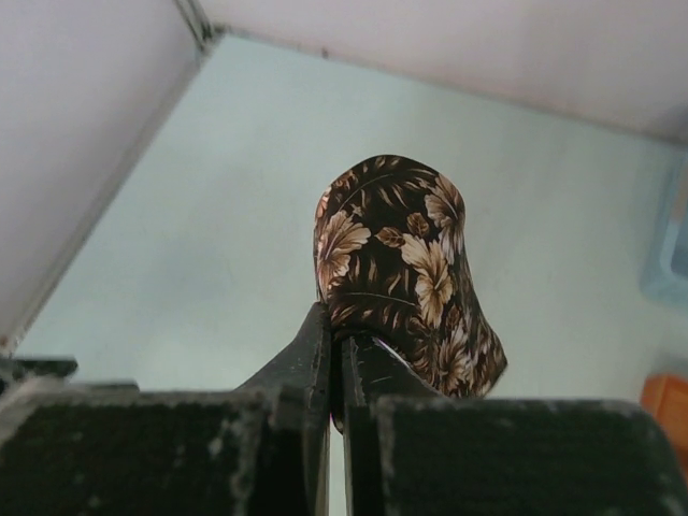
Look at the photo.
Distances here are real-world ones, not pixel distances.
Input: The spot at <654, 396> and the spot at <543, 157>: distance?
Output: ~32.7 cm
Input: What distance separates the spot at <513, 120> from the camera?
Output: ~66.7 cm
Input: what is distance of the spot at <675, 211> to the camera
Output: ~49.6 cm
